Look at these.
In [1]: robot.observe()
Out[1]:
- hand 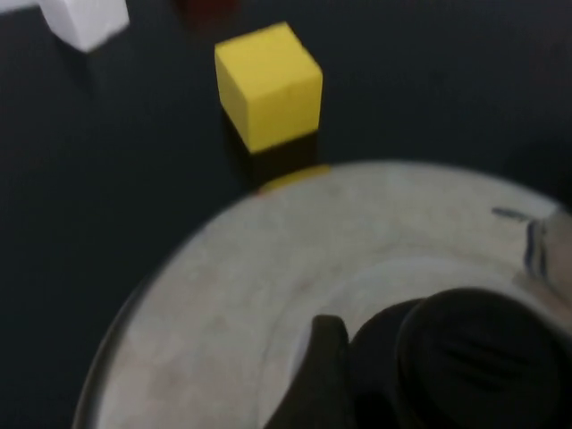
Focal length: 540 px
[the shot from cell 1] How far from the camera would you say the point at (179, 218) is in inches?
The point at (179, 218) sits about 10.4 in away.
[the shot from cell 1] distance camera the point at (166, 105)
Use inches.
12.3 in, roughly.
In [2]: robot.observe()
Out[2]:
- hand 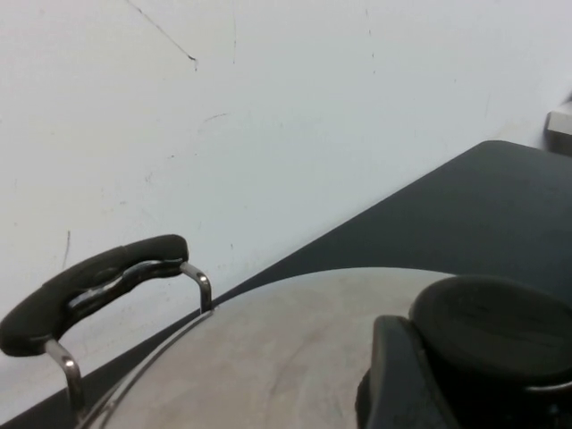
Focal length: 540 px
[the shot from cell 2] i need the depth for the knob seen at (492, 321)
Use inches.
I'd say 3.9 in.
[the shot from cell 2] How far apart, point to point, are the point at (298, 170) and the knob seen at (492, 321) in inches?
Looks like 14.3 in.
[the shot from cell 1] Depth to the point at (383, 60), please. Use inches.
13.1 in from the camera.
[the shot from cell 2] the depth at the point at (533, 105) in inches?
32.4 in or so.
